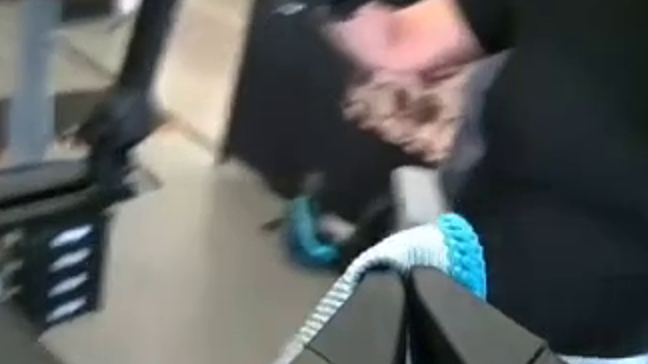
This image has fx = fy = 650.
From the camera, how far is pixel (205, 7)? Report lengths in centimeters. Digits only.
412.7
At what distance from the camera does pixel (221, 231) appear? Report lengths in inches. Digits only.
106.4
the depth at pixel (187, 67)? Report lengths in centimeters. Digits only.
417.0
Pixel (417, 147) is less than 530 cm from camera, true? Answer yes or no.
Yes
